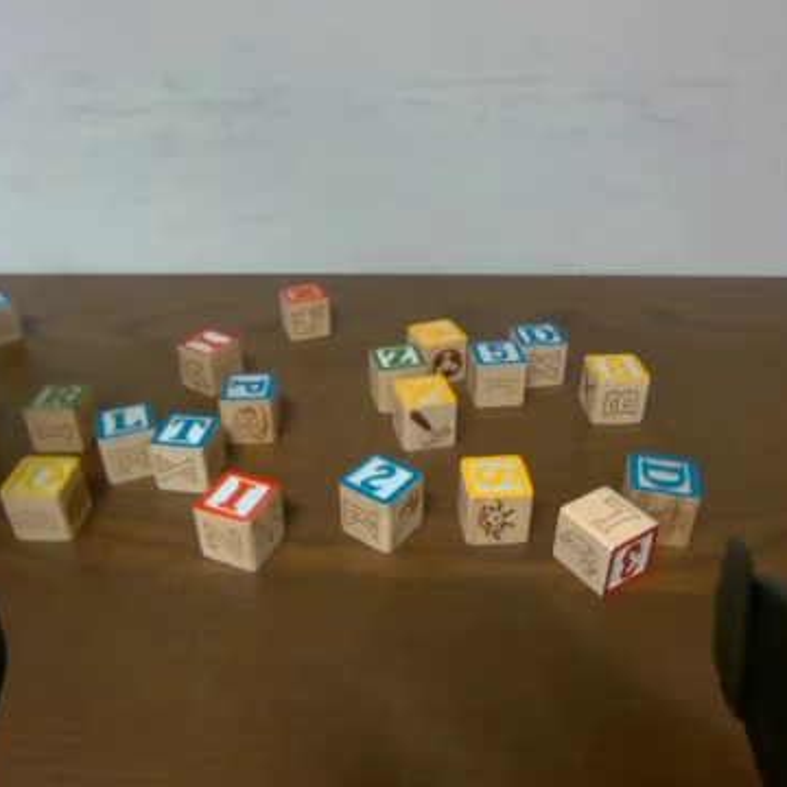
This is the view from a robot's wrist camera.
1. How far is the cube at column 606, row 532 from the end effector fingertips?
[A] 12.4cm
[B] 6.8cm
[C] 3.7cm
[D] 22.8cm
D
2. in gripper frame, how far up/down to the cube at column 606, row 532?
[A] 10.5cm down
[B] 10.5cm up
A
